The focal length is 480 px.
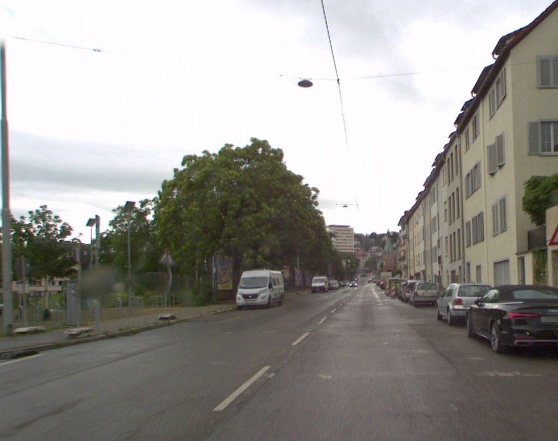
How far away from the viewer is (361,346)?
10.4m

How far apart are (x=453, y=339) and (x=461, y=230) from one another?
26.1 metres

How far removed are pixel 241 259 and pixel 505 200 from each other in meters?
23.3

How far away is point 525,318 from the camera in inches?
325

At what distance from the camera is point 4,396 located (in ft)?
24.5

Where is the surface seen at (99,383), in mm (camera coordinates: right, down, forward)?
(-2797, 2592, 7954)

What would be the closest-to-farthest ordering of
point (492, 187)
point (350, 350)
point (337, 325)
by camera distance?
point (350, 350)
point (337, 325)
point (492, 187)

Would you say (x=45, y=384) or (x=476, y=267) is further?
(x=476, y=267)

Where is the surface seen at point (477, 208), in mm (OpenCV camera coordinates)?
(13321, -866, 30484)

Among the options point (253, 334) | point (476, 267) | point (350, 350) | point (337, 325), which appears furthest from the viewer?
point (476, 267)

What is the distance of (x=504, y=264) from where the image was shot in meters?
24.8

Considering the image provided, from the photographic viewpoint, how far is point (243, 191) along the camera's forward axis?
117 ft

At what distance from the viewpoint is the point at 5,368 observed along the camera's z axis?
1043 cm

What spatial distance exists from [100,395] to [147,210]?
240 ft

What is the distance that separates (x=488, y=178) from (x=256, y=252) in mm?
16740

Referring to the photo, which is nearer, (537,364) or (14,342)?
(537,364)

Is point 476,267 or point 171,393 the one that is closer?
point 171,393

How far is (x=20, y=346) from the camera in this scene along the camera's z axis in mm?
13405

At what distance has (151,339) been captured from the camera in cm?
1445

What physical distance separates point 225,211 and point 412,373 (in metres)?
34.2

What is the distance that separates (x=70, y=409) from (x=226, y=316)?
16.2 m

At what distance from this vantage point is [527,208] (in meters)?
19.0

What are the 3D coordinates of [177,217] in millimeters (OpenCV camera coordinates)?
(-8083, -87, 41767)
